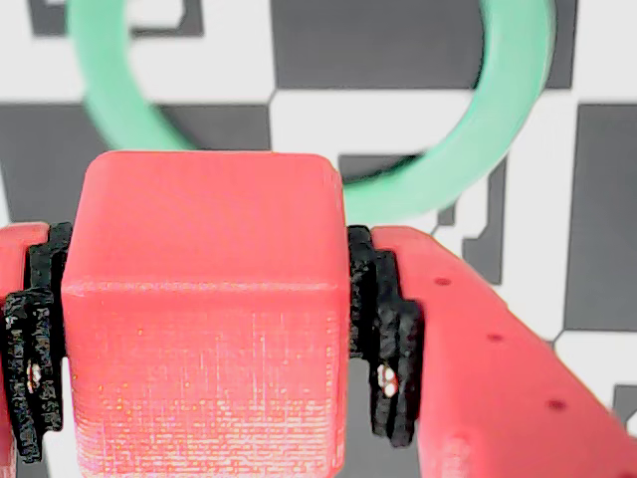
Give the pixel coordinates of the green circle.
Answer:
(498,139)

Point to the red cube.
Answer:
(204, 250)

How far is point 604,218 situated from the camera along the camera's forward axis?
0.21 metres
